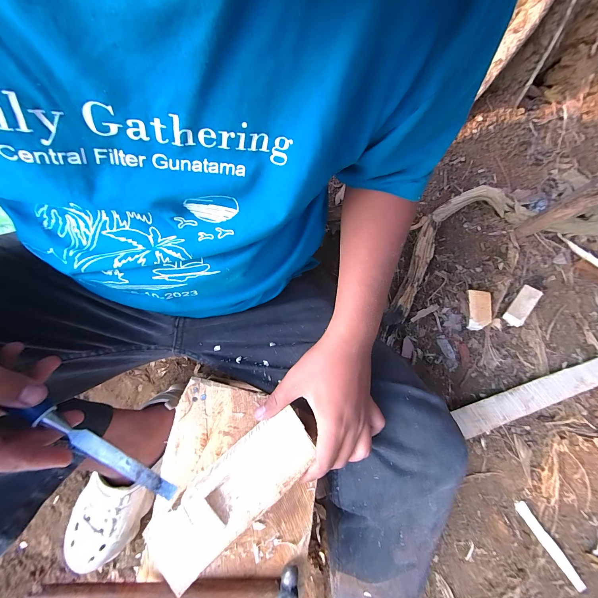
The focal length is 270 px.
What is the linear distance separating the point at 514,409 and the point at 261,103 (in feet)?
2.25

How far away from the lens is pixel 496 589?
1.691 feet

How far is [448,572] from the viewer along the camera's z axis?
0.51 metres

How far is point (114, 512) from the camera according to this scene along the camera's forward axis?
1.312 ft

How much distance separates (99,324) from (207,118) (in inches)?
10.24

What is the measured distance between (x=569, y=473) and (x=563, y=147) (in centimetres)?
76.7

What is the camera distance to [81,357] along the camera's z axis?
0.999ft

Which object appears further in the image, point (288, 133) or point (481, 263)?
point (481, 263)

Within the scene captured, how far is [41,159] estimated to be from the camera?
0.545ft

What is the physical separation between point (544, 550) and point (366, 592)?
0.42m

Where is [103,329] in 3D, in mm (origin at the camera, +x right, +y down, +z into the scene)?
(-222, 35, 309)

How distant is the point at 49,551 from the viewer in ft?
1.54

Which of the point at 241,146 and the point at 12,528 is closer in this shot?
the point at 241,146

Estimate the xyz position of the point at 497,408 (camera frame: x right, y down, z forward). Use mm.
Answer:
(396, 219, 542)

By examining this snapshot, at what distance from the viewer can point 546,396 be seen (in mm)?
561

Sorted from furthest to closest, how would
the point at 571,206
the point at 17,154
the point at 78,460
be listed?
the point at 571,206
the point at 78,460
the point at 17,154

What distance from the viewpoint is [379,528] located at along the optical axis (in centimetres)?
36.6

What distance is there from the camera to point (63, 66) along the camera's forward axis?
5.52 inches

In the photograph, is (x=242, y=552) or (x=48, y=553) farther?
(x=48, y=553)

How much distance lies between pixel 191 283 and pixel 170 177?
0.09 meters

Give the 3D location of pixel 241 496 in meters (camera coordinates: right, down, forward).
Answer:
(-0.058, 0.199, 0.275)

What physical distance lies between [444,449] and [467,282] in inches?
17.00

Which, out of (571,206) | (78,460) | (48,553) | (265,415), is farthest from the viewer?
(571,206)
